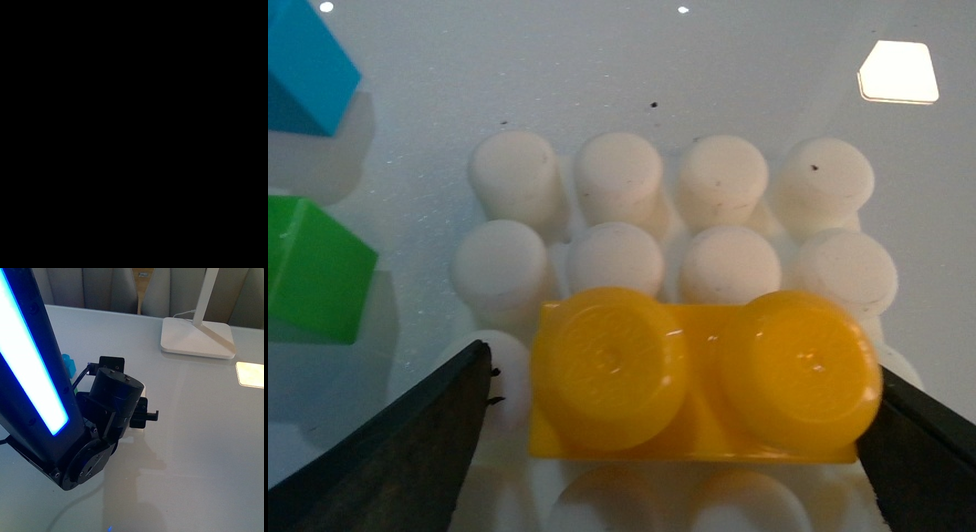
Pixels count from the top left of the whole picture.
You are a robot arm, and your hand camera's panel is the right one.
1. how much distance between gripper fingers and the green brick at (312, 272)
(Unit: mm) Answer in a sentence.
The distance from the fingertips to the green brick at (312, 272) is 93 millimeters.
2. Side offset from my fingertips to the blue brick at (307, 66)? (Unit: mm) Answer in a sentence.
For the fingers to line up with the blue brick at (307, 66), the hand should shift 116 millimeters to the left.
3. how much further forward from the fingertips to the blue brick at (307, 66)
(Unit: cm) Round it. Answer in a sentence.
The gripper's remaining advance to be level with the blue brick at (307, 66) is 9 centimeters.
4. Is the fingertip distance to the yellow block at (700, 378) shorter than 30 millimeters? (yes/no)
yes
